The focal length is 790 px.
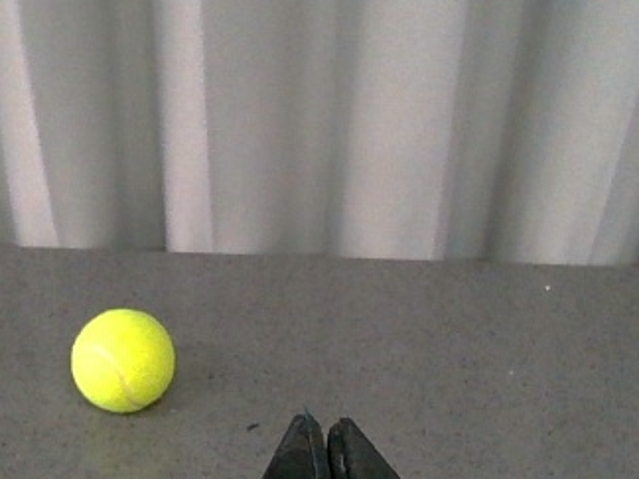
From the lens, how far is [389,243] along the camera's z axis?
736 mm

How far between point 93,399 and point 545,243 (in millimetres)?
444

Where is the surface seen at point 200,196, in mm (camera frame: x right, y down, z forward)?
(-107, -39, 697)

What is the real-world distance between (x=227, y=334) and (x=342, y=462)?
0.54 m

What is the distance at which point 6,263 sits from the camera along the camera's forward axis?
0.69 m

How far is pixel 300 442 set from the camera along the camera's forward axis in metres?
0.09

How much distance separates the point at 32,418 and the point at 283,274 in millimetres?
267

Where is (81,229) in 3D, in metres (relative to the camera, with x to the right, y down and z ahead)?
(-0.224, -0.009, 0.723)

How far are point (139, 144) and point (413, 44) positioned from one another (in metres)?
0.26

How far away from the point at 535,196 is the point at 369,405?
0.29 meters

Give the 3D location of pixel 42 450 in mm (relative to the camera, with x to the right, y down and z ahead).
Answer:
(-177, 135, 484)

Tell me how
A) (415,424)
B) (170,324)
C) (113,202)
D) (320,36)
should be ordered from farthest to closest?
(113,202) > (320,36) > (170,324) > (415,424)

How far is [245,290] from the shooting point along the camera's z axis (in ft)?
2.22

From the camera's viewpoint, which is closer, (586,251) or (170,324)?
(170,324)

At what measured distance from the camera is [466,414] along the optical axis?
0.55m

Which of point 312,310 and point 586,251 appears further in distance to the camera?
point 586,251

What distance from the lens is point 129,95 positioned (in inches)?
26.76

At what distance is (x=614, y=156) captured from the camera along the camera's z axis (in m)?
0.69

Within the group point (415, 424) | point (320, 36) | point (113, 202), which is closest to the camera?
point (415, 424)

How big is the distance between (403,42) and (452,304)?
220mm

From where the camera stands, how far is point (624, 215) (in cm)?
74.3

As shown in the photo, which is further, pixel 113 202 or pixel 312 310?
pixel 113 202

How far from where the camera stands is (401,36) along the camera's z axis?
2.074 feet
